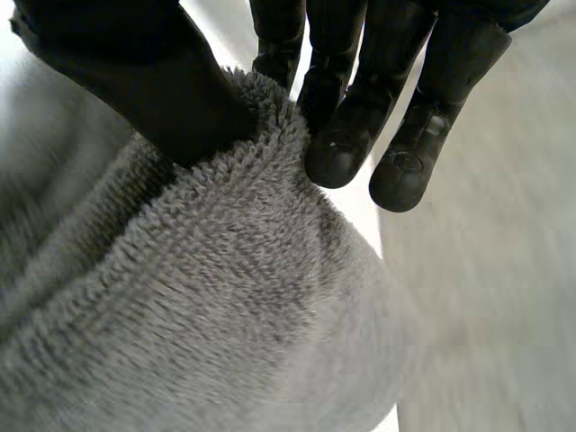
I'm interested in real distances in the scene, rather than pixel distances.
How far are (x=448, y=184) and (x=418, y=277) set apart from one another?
188 millimetres

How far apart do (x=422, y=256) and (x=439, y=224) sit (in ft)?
0.217

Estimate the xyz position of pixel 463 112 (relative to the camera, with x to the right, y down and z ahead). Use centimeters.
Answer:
(35.8, -20.3, 70.8)

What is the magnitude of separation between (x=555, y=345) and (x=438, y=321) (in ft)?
0.507

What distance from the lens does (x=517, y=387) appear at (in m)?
0.496

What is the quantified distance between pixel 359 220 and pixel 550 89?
424mm

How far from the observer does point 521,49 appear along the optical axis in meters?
0.695

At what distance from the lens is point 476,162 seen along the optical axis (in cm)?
65.5

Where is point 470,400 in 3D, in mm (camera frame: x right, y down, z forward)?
(273, 277, 517)

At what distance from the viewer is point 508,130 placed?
2.121ft

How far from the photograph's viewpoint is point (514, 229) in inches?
22.73

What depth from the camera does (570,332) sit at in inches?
19.32

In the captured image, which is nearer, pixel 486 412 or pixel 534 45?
pixel 486 412

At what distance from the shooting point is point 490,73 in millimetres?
710

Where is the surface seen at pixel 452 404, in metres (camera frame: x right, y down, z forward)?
(0.251, 0.287, 0.527)

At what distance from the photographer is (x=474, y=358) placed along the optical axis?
21.07 inches

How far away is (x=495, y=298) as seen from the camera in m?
0.553

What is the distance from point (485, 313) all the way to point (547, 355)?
0.296 feet

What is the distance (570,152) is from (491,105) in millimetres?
164
